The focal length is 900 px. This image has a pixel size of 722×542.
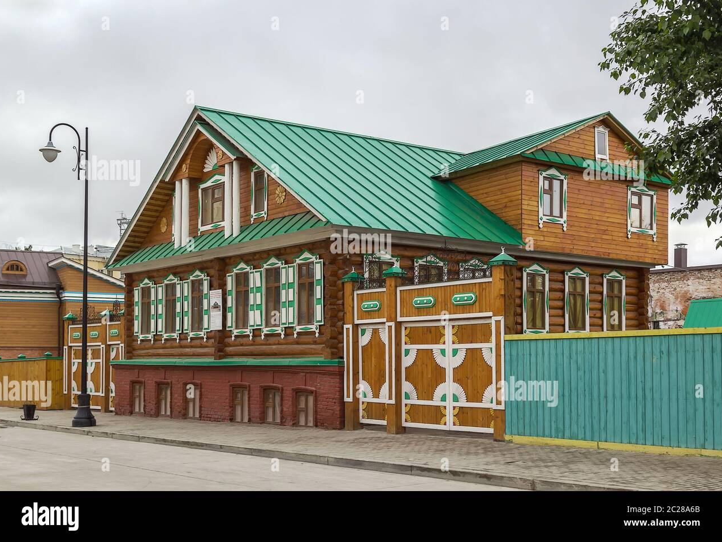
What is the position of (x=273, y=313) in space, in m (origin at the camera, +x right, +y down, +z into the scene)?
(-2.45, 1.18, 25.17)

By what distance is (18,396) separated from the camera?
127 ft

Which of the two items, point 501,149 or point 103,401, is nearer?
point 501,149

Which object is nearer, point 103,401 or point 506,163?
point 506,163

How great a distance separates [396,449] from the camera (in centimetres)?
1734

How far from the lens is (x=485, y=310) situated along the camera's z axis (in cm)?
1852

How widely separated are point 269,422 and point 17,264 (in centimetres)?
3241

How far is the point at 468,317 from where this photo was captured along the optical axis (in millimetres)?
18891

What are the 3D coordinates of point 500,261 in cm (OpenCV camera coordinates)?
(277, -19, 1792)

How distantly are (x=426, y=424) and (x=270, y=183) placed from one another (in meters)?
8.92

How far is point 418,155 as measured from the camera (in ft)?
99.4

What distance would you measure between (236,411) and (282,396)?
2.76 m

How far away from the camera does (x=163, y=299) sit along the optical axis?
30482mm

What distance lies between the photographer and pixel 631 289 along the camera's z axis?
95.3ft

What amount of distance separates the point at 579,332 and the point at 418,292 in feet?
14.6

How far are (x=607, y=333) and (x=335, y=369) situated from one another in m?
7.95

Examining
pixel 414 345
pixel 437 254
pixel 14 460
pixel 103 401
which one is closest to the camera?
pixel 14 460

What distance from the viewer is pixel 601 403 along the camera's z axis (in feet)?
53.8

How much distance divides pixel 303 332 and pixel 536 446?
840 centimetres

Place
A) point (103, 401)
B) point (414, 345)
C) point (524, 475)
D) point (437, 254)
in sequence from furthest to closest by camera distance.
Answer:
1. point (103, 401)
2. point (437, 254)
3. point (414, 345)
4. point (524, 475)

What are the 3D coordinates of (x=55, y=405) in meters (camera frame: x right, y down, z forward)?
(-12.30, 5.41, 36.31)

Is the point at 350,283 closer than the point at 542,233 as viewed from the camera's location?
Yes

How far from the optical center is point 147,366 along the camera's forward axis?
3076 cm
